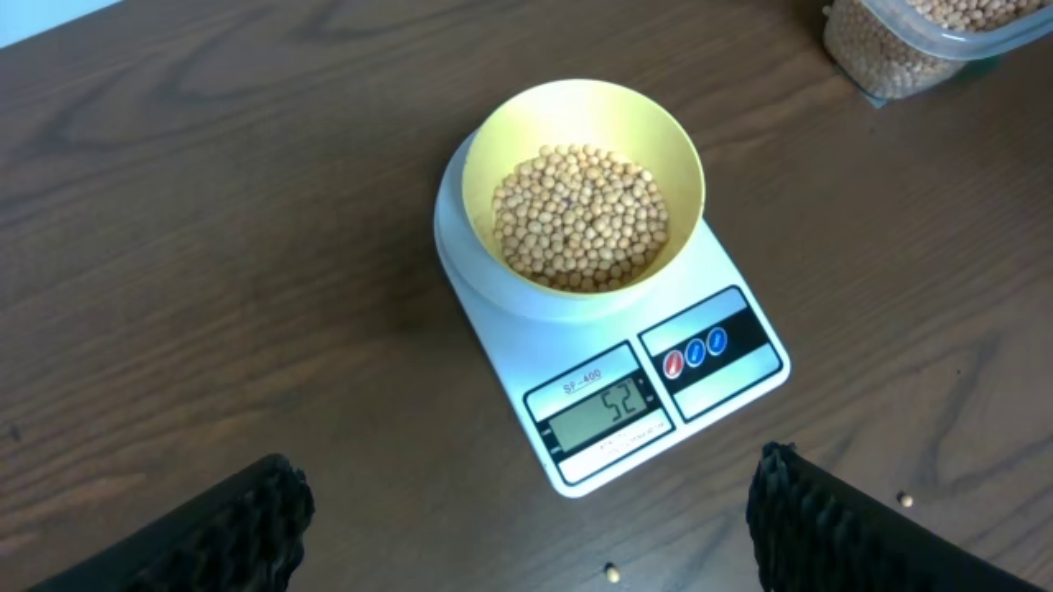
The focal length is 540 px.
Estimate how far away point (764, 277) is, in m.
0.335
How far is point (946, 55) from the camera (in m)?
0.306
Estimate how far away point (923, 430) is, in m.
0.306
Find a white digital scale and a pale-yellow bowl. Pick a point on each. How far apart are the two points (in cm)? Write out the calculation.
White digital scale: pixel (627, 369), depth ≈ 29.7 cm
Pale-yellow bowl: pixel (571, 112), depth ≈ 29.3 cm
Difference across the image ≈ 14.5 cm
Depth difference = 29.7 − 29.3 = 0.4 cm
Total distance = √(difference across the image² + depth difference²) = √(14.5² + 0.4²) = 14.5 cm
